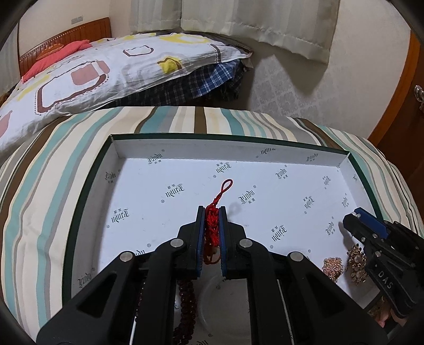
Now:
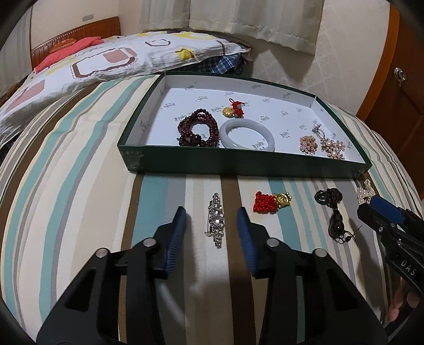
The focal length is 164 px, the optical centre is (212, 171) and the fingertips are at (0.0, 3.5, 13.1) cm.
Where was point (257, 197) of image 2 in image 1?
out of view
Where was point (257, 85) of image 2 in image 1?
[270, 148]
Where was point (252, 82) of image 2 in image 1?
[261, 144]
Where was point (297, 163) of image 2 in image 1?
out of view
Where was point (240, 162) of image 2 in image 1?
out of view
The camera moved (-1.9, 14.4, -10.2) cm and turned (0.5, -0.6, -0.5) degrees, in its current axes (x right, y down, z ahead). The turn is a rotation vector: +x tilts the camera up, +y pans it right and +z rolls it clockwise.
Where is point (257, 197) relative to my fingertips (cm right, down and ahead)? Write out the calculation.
In image 1: out of view, so can't triangulate
Estimated depth ~ 13.8 cm
Right of the camera ~ 4.0 cm
Down from the camera ~ 2.2 cm
Offset = (right, down, depth) - fingertips = (4.0, 2.2, 13.8) - (0.0, 3.5, 13.1) = (4.0, -1.3, 0.7) cm
Between the fingers? maybe
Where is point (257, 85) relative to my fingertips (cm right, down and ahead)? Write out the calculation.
In image 1: (270, 148)
Lens distortion: too large to triangulate
Estimated depth ~ 28.1 cm
Right of the camera ~ 8.9 cm
Down from the camera ~ -16.8 cm
Offset = (right, down, depth) - fingertips = (8.9, -16.8, 28.1) - (0.0, 3.5, 13.1) = (8.9, -20.3, 15.0) cm
Between the fingers? no
